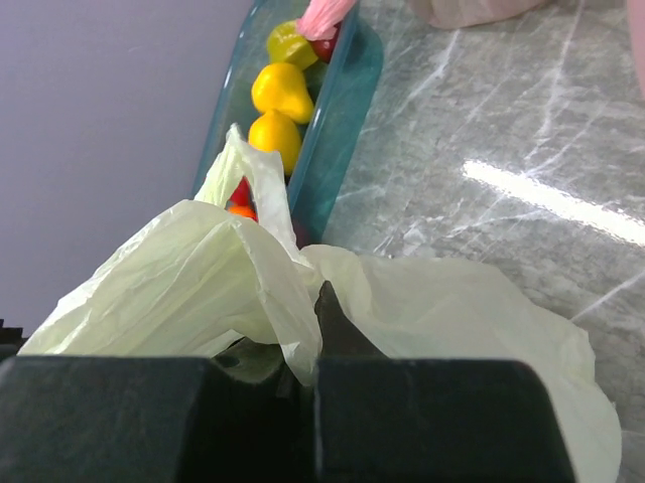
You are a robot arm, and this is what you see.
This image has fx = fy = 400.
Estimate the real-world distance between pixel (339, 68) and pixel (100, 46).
47.5 cm
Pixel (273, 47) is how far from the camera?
52.4 cm
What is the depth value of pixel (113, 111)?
67.1 cm
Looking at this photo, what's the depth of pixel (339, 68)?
37.6 cm
